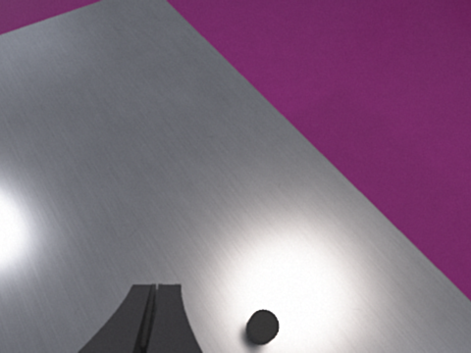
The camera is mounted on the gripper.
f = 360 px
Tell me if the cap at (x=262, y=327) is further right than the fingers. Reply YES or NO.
YES.
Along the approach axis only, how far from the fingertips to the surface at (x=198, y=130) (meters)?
About 0.341 m.
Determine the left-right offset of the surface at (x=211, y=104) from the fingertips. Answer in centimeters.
2.3 cm to the right.
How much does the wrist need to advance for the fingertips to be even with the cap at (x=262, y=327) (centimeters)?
About 11.9 cm.
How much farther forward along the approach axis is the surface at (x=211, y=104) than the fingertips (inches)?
About 15.0 in.
